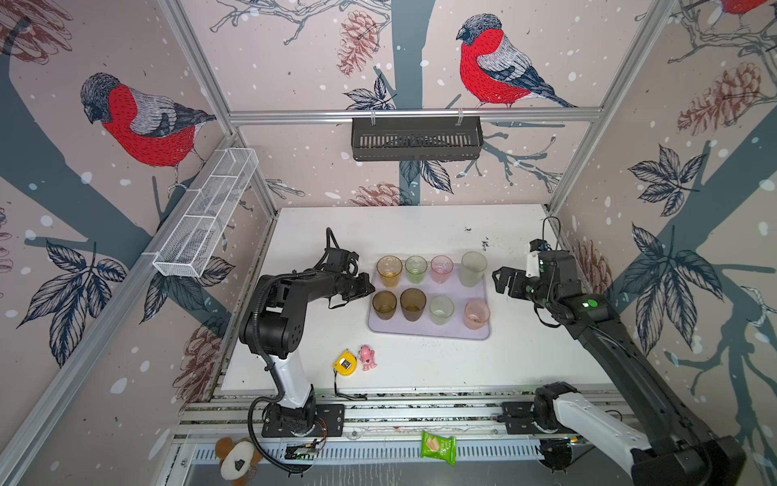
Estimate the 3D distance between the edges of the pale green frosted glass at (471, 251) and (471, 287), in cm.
13.8
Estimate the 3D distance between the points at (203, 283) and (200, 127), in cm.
45.1
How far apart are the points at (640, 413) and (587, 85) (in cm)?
87.7
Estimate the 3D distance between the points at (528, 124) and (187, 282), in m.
1.14
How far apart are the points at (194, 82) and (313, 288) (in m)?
0.70
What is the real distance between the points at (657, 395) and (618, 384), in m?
0.05
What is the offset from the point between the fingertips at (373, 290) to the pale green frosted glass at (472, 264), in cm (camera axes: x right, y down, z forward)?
31.5, -9.3, -5.2
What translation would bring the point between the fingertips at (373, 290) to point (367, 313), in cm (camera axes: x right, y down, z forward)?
-1.4, 6.0, -5.8
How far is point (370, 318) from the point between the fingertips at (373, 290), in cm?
10.0
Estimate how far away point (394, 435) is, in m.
0.73
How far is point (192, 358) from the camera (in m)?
0.80
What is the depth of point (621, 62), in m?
0.84
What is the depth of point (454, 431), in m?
0.73
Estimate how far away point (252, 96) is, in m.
0.90
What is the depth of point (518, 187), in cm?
120.1
